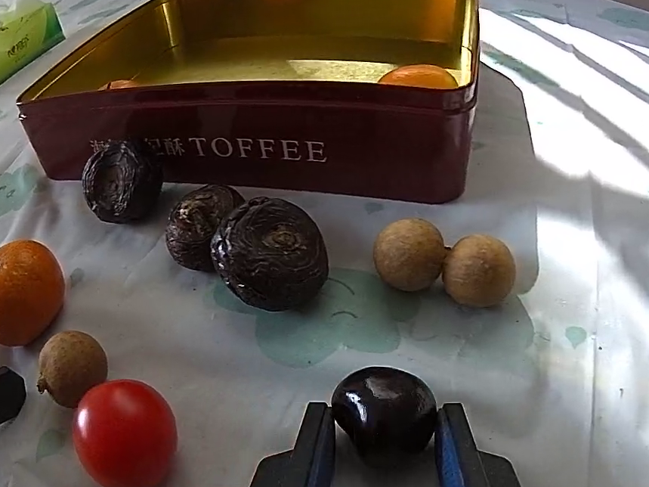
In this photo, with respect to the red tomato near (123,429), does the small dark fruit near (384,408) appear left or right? right
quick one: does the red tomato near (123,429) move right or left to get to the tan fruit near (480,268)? right
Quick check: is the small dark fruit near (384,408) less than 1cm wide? No.
